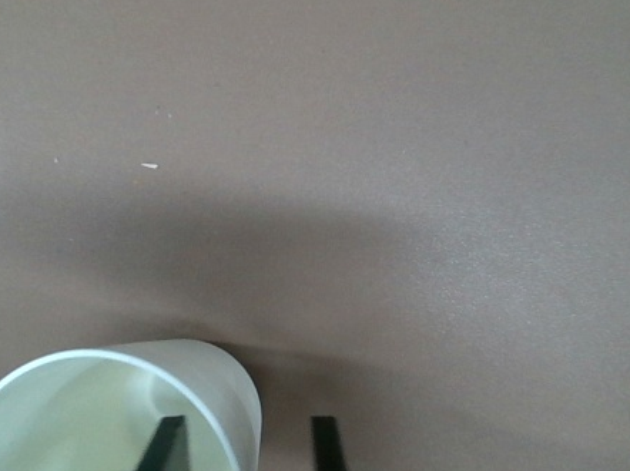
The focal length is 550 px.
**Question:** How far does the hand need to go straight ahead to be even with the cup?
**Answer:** Something like 1.6 cm.

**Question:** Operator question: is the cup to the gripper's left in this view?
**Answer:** Yep

